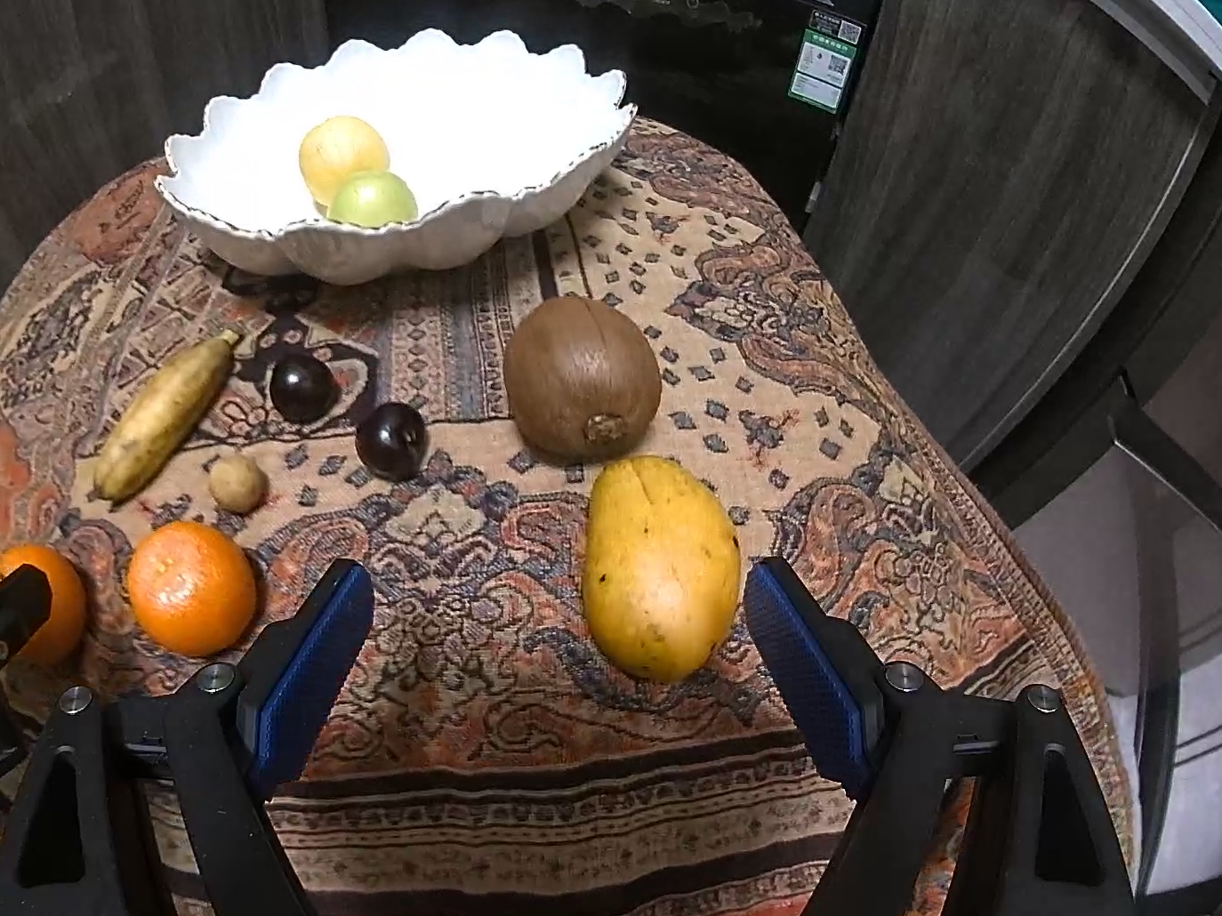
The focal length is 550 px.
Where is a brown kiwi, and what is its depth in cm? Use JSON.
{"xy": [581, 377], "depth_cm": 18.1}
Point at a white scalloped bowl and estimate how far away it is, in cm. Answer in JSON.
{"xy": [479, 228], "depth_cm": 22.1}
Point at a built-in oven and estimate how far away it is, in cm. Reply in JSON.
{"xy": [602, 13], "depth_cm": 40.1}
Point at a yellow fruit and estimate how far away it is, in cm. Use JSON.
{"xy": [342, 156], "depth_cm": 26.2}
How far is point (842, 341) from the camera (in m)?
0.278
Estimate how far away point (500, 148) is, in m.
0.337
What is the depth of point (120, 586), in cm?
15.8
